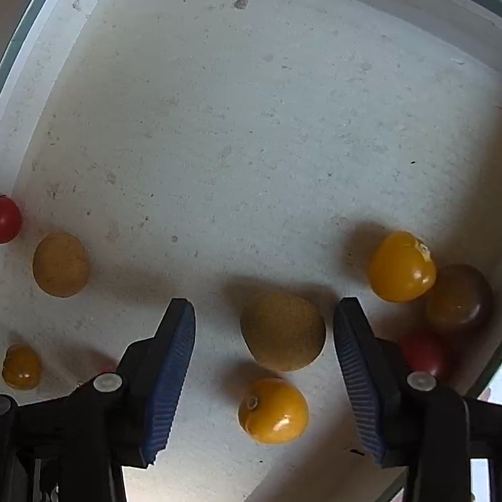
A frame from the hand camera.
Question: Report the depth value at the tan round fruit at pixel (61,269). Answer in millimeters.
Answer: ~132 mm

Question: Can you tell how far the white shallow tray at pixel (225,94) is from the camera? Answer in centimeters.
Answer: ~13.8 cm

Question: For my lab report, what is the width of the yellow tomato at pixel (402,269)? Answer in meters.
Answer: ~0.021 m

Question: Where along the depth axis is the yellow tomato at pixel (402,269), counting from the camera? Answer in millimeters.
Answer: ~108 mm

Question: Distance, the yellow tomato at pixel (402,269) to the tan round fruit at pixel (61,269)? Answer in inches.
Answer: ~4.7 in

